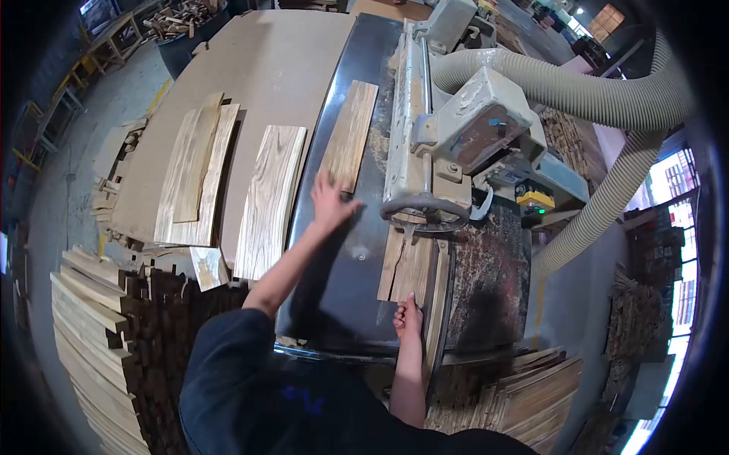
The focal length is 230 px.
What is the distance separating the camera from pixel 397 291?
62.7cm

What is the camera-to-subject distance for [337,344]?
610mm

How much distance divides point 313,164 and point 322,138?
10.2 centimetres

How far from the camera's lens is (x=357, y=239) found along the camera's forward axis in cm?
65.6

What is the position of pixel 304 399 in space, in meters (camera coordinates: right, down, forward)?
(-0.069, 0.212, 0.224)

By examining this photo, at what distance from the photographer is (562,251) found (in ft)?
2.175

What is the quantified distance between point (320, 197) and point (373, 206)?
0.166 m

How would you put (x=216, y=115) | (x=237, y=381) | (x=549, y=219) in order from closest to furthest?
(x=237, y=381), (x=216, y=115), (x=549, y=219)

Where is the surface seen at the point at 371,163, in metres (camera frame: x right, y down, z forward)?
(0.036, -0.205, 0.713)

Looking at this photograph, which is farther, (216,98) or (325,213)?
(216,98)

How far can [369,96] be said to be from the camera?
2.492 feet

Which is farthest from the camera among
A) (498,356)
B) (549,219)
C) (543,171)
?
(549,219)

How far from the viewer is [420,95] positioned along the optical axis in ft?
2.001

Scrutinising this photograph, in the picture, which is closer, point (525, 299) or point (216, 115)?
point (216, 115)

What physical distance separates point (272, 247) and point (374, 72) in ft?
2.566

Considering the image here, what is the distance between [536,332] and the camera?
161.1 centimetres

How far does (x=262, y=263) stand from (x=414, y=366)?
477 millimetres

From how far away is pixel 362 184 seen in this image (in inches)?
27.37

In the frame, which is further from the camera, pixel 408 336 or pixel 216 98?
pixel 216 98

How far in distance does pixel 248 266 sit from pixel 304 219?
0.210 meters

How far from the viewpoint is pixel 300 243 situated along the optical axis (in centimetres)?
49.6

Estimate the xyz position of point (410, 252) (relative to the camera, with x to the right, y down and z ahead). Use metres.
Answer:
(0.145, 0.069, 0.654)

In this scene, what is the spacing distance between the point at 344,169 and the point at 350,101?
282mm
